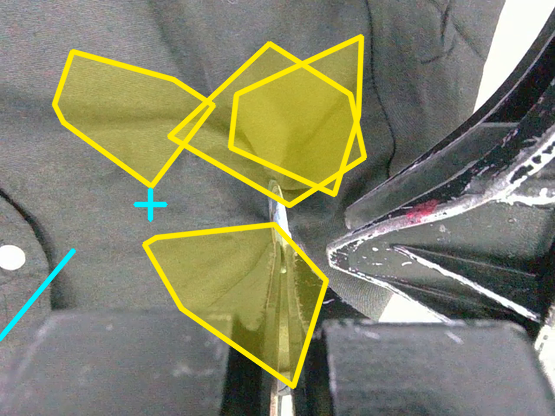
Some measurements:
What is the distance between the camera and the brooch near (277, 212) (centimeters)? About 15.5 cm from the camera.
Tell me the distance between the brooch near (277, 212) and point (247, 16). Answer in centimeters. The distance is about 8.1 cm.
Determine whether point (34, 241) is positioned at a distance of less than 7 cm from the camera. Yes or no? no
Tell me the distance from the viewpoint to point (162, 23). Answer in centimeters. The depth is 14.1 cm.
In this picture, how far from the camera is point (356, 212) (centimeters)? Point (356, 212) sits about 15.7 cm away.
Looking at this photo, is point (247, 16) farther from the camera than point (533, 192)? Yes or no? yes
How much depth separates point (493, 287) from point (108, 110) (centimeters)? That's about 4.2 cm.
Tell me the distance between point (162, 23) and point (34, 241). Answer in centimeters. Best guess: 11.1 cm.
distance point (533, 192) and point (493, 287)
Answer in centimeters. The distance is about 3.8 cm.
